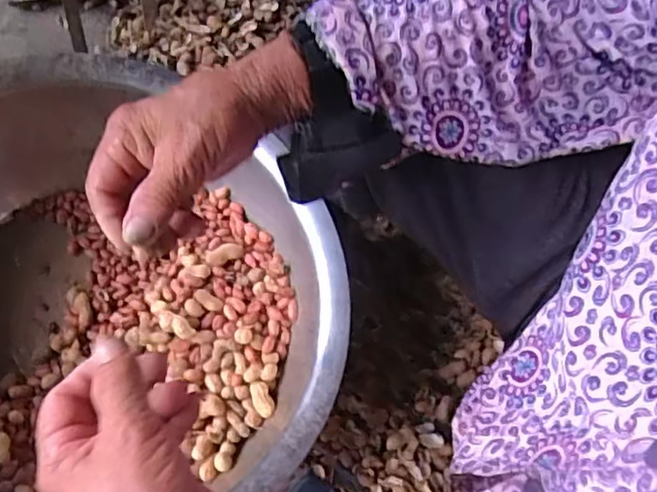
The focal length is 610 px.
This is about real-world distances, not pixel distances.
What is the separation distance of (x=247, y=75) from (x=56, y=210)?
0.394m

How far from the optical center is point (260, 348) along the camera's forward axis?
584 mm

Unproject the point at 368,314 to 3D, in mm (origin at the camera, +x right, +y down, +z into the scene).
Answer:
(45, 82, 729)

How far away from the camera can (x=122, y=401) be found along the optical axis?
254mm

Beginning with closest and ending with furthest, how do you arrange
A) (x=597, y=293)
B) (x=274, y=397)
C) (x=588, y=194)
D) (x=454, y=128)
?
(x=597, y=293), (x=454, y=128), (x=588, y=194), (x=274, y=397)

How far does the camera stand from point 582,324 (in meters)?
0.322

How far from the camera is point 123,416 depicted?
0.817ft

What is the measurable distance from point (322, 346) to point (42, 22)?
0.748m

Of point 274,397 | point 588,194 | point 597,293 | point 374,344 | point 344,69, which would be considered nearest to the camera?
point 597,293

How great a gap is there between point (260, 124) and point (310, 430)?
0.260m

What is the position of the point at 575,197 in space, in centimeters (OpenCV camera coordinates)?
(16.3, -3.1, 44.0)

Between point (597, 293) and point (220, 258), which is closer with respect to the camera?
point (597, 293)

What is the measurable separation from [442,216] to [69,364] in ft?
1.265

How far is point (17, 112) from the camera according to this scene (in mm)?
563

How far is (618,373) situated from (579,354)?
24 mm

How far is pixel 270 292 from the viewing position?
23.78 inches

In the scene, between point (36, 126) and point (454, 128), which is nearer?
point (454, 128)

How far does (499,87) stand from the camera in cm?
38.2

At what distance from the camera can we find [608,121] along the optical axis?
40.0 centimetres

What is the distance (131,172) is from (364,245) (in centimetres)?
49.7

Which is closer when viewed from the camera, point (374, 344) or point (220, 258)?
point (220, 258)

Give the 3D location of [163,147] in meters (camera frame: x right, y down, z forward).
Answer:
(-0.091, -0.053, 0.331)

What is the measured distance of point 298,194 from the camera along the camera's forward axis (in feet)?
1.216
